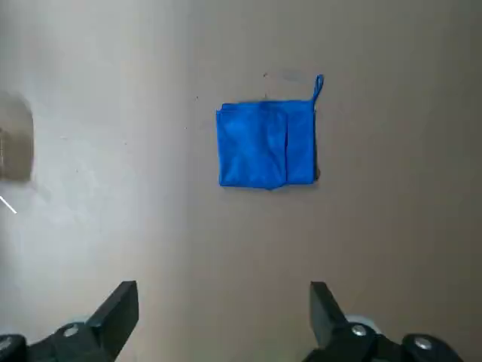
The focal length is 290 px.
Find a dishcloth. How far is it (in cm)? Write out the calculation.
Pixel: (266, 144)
Opposite edges: (217, 136), (315, 131)
Span in the image = √((315 − 217)² + (136 − 131)²) = 98 px
Actual span ≈ 17.1 cm
Distance from the camera = focal length × actual span / span in the image = 290 × 17.1 / 98 = 50.6 cm
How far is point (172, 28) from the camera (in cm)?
48.8
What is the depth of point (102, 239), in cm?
56.6
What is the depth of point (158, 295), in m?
0.58
